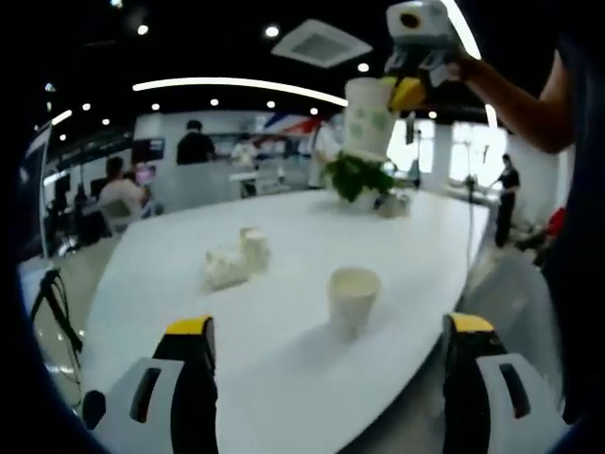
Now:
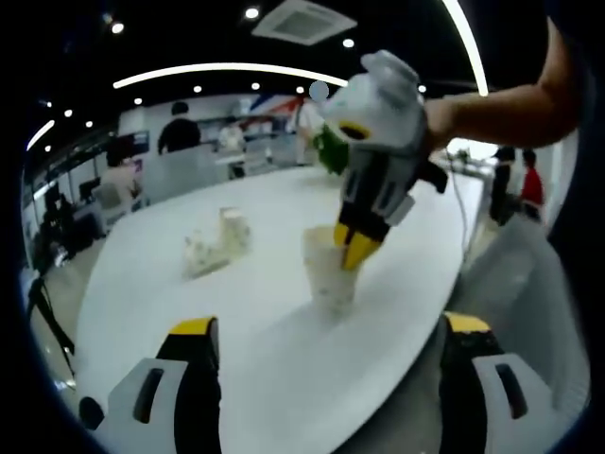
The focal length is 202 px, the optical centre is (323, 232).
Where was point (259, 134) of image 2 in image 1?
[272, 153]
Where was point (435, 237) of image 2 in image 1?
[442, 265]
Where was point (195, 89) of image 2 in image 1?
[211, 102]
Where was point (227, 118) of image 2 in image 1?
[241, 134]
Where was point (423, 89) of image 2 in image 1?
[434, 115]
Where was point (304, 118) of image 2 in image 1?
[320, 142]
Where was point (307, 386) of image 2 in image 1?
[325, 394]
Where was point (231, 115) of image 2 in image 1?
[245, 132]
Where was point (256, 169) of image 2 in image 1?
[268, 188]
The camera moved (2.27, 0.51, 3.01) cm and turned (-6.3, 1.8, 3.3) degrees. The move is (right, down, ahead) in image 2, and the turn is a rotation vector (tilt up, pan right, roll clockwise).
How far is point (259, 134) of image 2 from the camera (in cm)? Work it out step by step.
Same point in image 1: (272, 153)
Lens distortion: too large to triangulate
Depth by eye ≈ 478.9 cm
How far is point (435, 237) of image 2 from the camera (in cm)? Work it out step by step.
Same point in image 1: (442, 265)
Lens distortion: too large to triangulate
Depth by eye ≈ 44.8 cm
